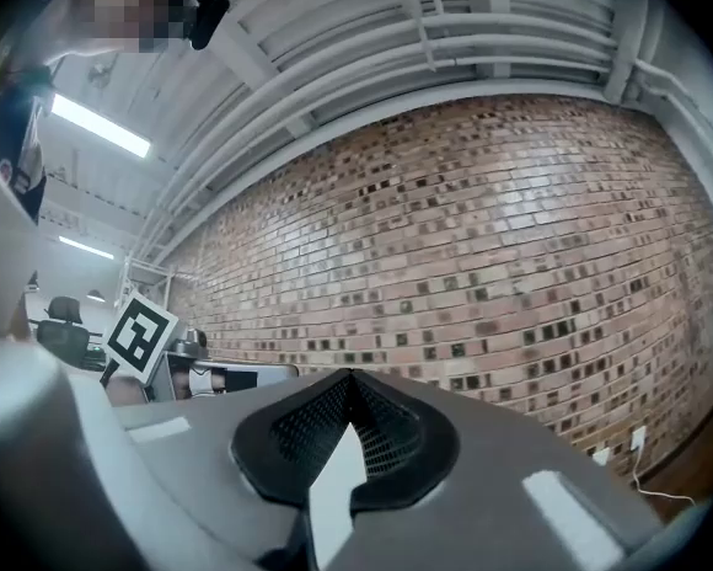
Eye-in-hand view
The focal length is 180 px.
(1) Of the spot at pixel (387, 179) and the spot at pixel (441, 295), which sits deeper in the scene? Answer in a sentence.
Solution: Comparing the spot at pixel (441, 295) and the spot at pixel (387, 179), the more distant object is the spot at pixel (387, 179).
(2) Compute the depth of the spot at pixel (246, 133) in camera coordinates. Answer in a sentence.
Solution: The spot at pixel (246, 133) lies at roughly 1044 millimeters from the camera.
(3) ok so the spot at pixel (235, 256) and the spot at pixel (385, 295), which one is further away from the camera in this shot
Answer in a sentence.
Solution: For the spot at pixel (235, 256) versus the spot at pixel (385, 295), the deeper object is the spot at pixel (235, 256).
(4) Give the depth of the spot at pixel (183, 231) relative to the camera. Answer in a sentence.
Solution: From the viewpoint of this photo, the spot at pixel (183, 231) is 2032 millimeters away.
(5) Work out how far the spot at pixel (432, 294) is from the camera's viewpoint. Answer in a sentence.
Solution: Measured from the camera, the spot at pixel (432, 294) is 661 millimeters away.
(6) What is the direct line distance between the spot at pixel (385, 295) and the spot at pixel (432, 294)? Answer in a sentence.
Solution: The distance separating the spot at pixel (385, 295) and the spot at pixel (432, 294) is roughly 180 millimeters.
